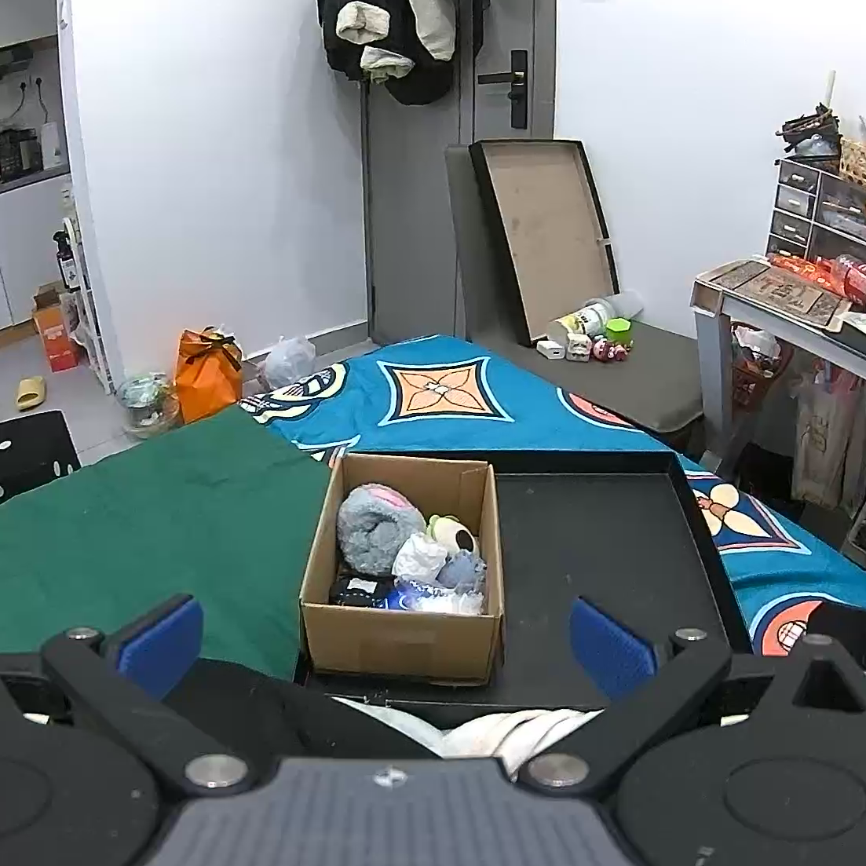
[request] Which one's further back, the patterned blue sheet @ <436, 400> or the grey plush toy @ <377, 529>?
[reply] The patterned blue sheet
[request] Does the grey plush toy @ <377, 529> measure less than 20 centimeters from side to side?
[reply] Yes
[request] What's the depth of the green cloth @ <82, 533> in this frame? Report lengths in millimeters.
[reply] 638 millimeters
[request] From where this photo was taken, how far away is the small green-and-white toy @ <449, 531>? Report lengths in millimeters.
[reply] 544 millimeters
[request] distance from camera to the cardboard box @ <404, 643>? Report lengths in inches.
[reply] 16.7 inches
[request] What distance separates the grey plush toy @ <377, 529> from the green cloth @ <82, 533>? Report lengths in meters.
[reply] 0.378 meters
